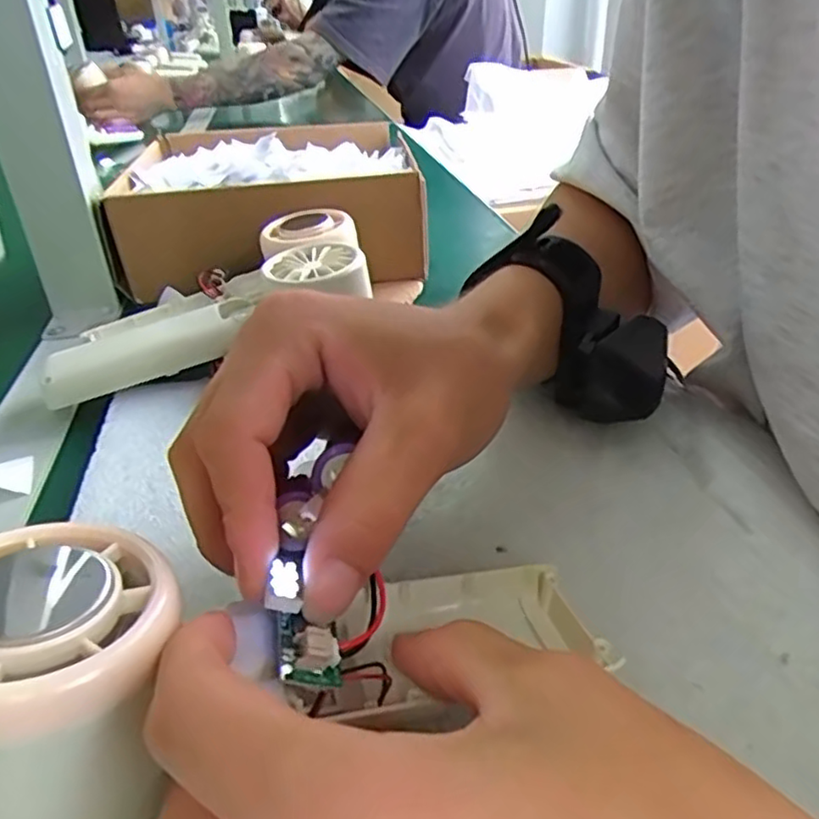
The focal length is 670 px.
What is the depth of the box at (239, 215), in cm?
51.3
